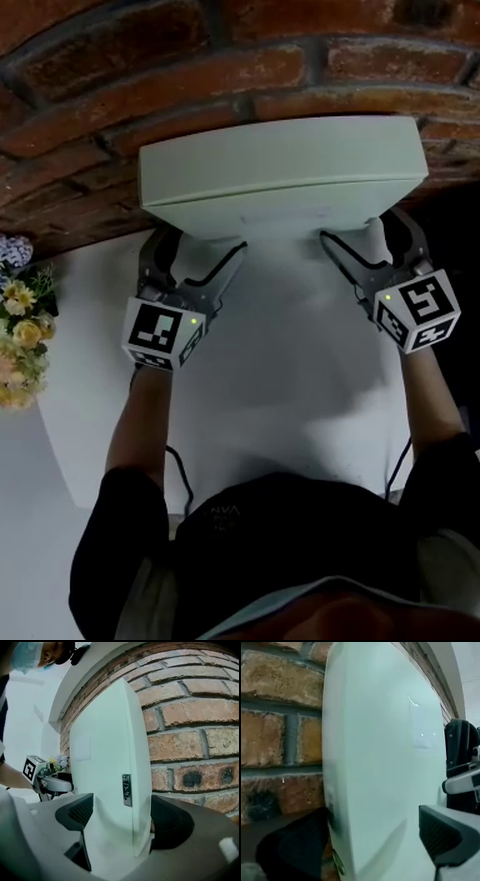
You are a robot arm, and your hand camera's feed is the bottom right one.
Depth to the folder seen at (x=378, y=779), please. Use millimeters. Approximately 99 mm.
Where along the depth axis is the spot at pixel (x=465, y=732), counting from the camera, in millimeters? The camera is 367 mm from the spot at pixel (x=465, y=732).
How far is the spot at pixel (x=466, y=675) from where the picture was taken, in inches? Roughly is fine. About 71 in from the camera.
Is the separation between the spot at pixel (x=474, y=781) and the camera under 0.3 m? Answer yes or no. yes
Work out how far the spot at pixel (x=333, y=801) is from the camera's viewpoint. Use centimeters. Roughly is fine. It's about 10 cm away.
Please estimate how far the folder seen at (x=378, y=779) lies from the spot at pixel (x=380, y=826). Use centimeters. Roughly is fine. Somewhere around 4 cm.
